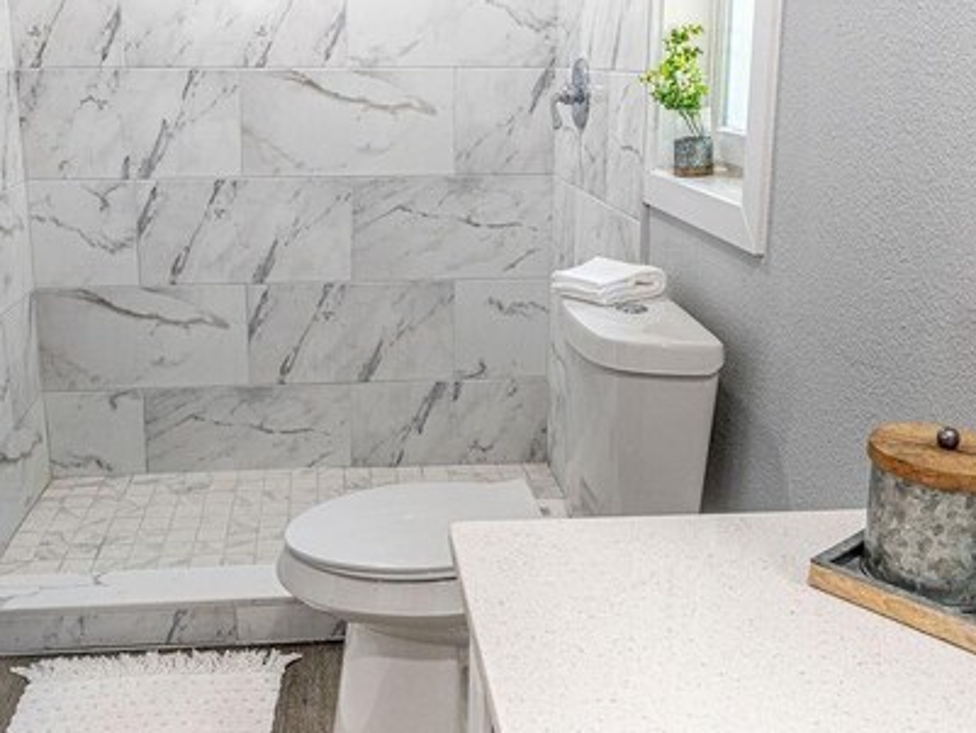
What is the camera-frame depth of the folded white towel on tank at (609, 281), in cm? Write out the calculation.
Opposite edges: (552, 274), (666, 291)
Physical size parallel to the image plane ≈ 20.7 cm
Apparent size = sqrt((666 - 552)^2 + (291 - 274)^2) = 115 px
Focal length ≈ 1100 px
Distance from the camera = focal length * physical size / apparent size = 1100 * 20.7 / 115 = 198.0 cm
